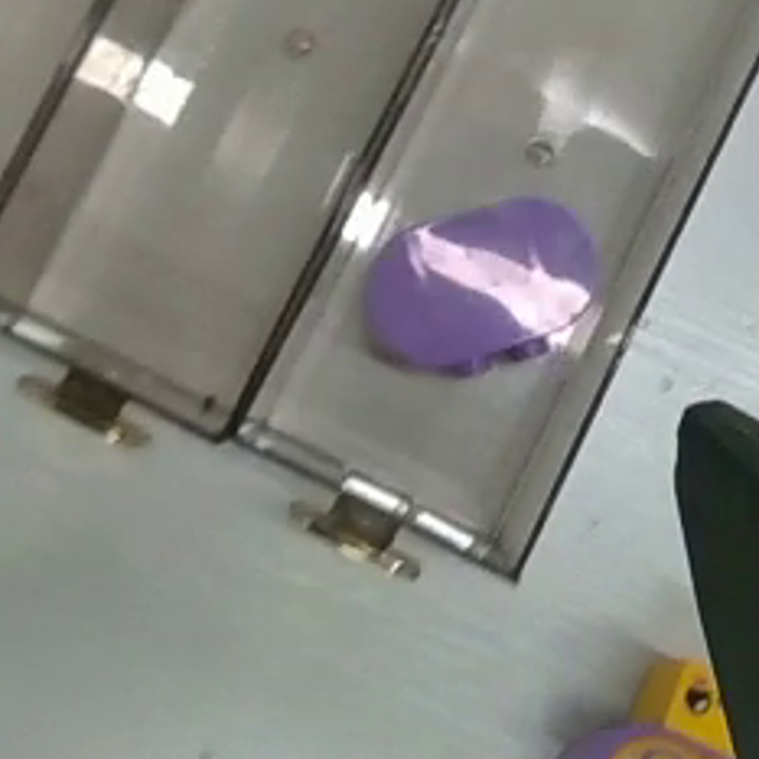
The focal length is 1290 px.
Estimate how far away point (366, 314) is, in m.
0.379
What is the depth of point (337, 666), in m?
0.370
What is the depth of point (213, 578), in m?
0.374
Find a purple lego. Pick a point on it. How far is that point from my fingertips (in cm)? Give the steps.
Where the fingertips would meet: at (303, 437), depth ≈ 14.9 cm
Purple lego: at (477, 291), depth ≈ 34.5 cm
Forward = object depth − fingertip depth = 34.5 − 14.9 = 19.6 cm
Right of the fingertips ≈ 4.0 cm
Down from the fingertips ≈ -1.4 cm
Straight-line distance = √(forward² + right² + down²) = √(19.6² + 4.0² + (-1.4)²) = 20.1 cm
